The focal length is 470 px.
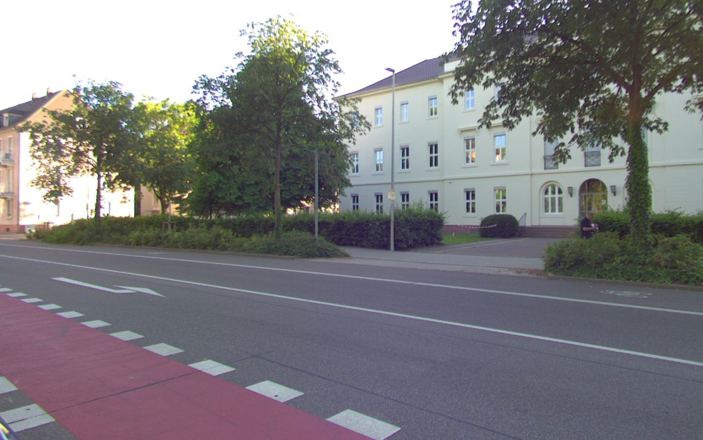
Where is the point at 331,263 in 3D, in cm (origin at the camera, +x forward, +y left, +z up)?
(1714, 69, -151)

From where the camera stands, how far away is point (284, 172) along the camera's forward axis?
1344 inches

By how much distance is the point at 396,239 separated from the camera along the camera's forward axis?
2254cm

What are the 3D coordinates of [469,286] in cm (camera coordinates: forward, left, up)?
(1046, -265, -143)

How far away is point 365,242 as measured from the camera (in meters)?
23.8

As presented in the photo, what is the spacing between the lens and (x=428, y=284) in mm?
10663

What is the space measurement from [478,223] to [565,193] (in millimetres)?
7042

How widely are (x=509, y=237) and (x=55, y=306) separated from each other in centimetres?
2655

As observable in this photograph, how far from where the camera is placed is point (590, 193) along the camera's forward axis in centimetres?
3354

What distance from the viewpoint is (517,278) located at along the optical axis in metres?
12.1

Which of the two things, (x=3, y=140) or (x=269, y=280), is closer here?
(x=269, y=280)

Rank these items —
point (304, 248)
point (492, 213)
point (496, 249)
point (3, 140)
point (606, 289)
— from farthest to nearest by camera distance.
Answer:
1. point (3, 140)
2. point (492, 213)
3. point (496, 249)
4. point (304, 248)
5. point (606, 289)

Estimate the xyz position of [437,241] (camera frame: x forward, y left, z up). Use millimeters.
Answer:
(24939, -4621, -1122)

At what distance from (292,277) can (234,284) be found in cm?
188

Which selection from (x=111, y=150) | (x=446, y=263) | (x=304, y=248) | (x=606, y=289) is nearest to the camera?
(x=606, y=289)

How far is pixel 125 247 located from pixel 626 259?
25421mm

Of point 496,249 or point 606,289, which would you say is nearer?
point 606,289

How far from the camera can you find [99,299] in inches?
342

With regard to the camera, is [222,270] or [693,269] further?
[222,270]

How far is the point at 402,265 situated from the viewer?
53.1ft

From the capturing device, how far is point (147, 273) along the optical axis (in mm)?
13352

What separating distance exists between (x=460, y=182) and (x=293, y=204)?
13654mm

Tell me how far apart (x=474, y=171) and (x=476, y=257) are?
59.5ft
